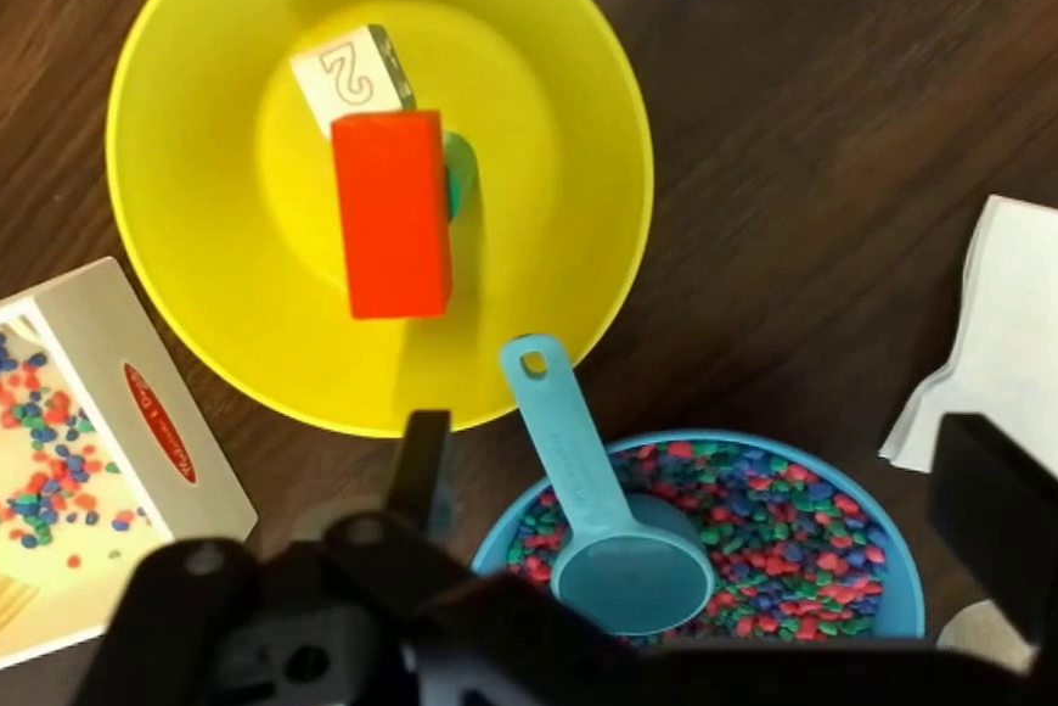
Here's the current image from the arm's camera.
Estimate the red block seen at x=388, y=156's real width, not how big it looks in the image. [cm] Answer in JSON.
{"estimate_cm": 3.1}

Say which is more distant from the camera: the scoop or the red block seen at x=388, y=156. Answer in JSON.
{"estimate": "scoop"}

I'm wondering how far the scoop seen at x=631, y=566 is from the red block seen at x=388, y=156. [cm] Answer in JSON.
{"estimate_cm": 18.0}

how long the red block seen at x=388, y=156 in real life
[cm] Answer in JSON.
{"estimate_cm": 6.0}

